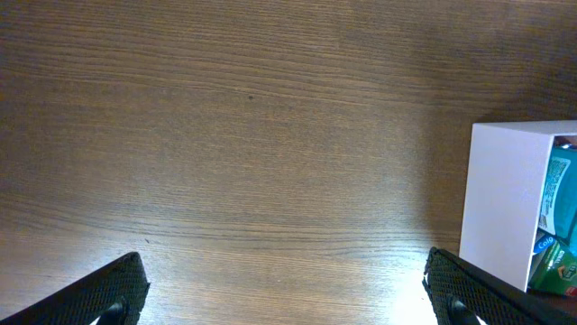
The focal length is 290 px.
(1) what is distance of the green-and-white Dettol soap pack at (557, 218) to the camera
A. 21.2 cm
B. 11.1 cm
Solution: A
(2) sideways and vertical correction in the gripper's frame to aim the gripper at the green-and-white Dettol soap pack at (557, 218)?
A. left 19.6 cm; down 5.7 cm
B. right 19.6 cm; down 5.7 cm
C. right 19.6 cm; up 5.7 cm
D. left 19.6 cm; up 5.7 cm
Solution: B
